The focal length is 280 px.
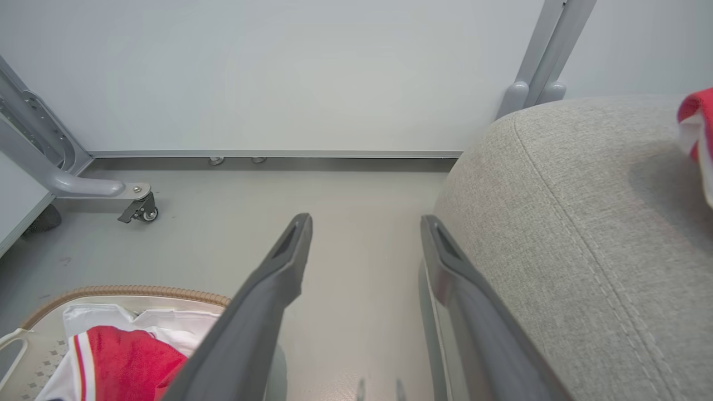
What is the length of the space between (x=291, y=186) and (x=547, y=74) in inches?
21.88

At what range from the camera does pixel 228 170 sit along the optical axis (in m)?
0.694

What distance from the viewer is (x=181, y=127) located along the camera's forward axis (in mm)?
575

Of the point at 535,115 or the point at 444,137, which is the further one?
the point at 444,137

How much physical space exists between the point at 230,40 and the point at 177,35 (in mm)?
89

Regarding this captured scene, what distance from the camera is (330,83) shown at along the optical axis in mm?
497

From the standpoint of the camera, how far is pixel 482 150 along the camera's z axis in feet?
0.851

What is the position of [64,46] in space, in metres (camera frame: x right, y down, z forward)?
(-0.514, -0.270, 0.449)

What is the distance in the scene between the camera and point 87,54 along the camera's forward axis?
1.513 ft

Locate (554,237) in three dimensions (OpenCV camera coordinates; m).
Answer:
(0.126, 0.024, 0.171)

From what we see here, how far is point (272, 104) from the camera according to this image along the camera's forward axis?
1.742 ft

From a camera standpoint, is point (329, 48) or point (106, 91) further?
point (106, 91)

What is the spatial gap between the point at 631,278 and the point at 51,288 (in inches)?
32.01

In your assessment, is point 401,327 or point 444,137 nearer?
point 401,327

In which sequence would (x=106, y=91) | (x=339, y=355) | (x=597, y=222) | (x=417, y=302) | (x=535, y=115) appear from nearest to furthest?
1. (x=597, y=222)
2. (x=535, y=115)
3. (x=339, y=355)
4. (x=417, y=302)
5. (x=106, y=91)

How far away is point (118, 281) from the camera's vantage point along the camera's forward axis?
0.495 meters

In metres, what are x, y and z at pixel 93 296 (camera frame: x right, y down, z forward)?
(-0.330, 0.123, 0.330)

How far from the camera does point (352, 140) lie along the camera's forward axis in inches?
23.16

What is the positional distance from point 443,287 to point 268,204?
1.890 ft

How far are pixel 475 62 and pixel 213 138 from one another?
54.3cm

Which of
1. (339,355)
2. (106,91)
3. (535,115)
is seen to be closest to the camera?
(535,115)

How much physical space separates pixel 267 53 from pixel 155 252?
17.33 inches

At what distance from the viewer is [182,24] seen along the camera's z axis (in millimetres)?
427
